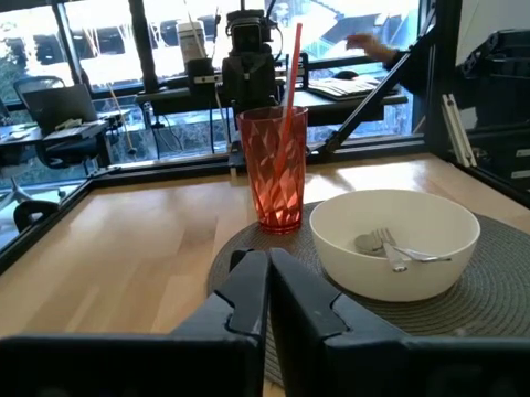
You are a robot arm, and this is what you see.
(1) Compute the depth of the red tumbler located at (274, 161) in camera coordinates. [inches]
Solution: 17.3 inches
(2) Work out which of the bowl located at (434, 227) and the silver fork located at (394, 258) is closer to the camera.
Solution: the silver fork
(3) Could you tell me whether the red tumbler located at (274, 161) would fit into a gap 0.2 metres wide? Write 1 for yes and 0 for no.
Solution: 1
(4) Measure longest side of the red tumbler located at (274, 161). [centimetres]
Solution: 17.0 centimetres
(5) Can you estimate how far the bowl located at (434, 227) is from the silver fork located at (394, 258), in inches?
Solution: 5.0 inches
